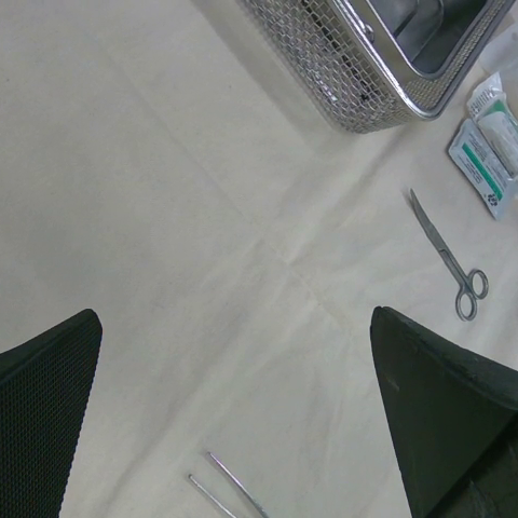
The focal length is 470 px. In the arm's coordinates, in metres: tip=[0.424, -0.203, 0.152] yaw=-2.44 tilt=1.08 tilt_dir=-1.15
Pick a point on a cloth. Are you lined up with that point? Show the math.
Cloth: pixel (51, 157)
Going straight down, the gripper lands at: (128, 322)
Gap right in the image ~ -0.047 m
Gap up in the image ~ 0.087 m
Image right, in the arm's axes = (cos(yaw), sin(yaw)) = (cos(-2.44), sin(-2.44)) = (-0.764, -0.645)
Image up, in the arm's axes = (-sin(yaw), cos(yaw)) = (0.645, -0.764)
Move = gap right * image right + gap up * image up = -0.047 * (-0.764, -0.645) + 0.087 * (0.645, -0.764) = (0.092, -0.036) m
New position = tip + move = (0.424, -0.203) + (0.092, -0.036) = (0.516, -0.239) m
Distance to move = sqrt(0.092**2 + (-0.036)**2) = 0.099 m
Lined up (within 0.02 m)? 0.099 >= 0.02, so no
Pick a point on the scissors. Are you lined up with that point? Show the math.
Scissors: pixel (471, 294)
Going straight down, the gripper lands at: (128, 322)
Gap right in the image ~ 0.314 m
Gap up in the image ~ 0.028 m
Image right, in the arm's axes = (cos(yaw), sin(yaw)) = (cos(-2.44), sin(-2.44)) = (-0.764, -0.645)
Image up, in the arm's axes = (-sin(yaw), cos(yaw)) = (0.645, -0.764)
Move = gap right * image right + gap up * image up = 0.314 * (-0.764, -0.645) + 0.028 * (0.645, -0.764) = (-0.222, -0.224) m
New position = tip + move = (0.424, -0.203) + (-0.222, -0.224) = (0.202, -0.427) m
Distance to move = sqrt((-0.222)**2 + (-0.224)**2) = 0.315 m
Lined up (within 0.02 m)? 0.315 >= 0.02, so no
